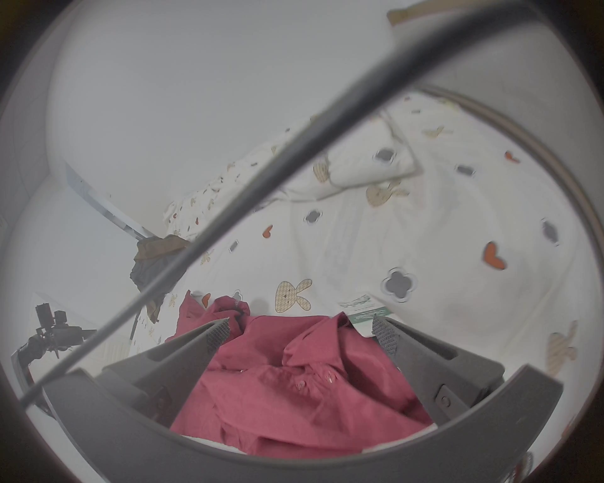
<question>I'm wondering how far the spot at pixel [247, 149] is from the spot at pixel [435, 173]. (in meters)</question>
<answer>0.967 m.</answer>
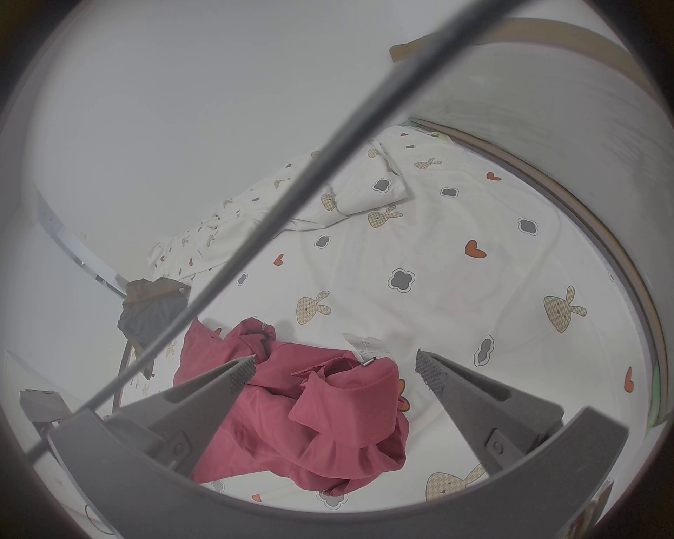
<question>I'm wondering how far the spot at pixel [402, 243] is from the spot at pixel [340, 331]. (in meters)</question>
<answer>0.210 m.</answer>
